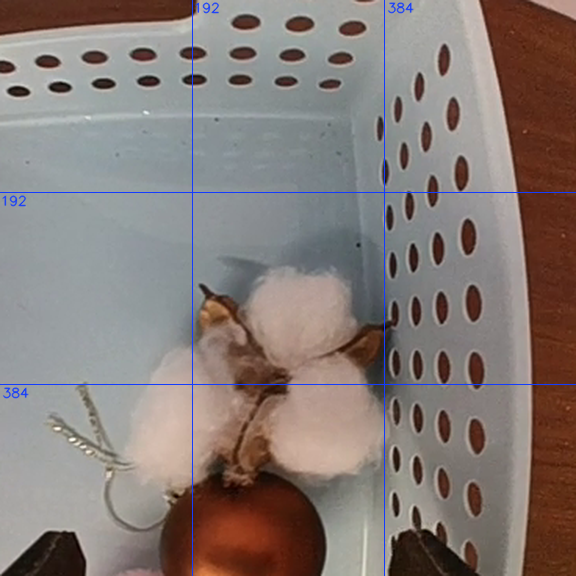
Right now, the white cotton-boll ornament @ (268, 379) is 2.4 in from the gripper tips.
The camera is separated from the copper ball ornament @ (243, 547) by 5.1 in.
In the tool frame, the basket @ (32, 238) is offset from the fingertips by 2.7 in to the left, 1.2 in up and 4.1 in forward.
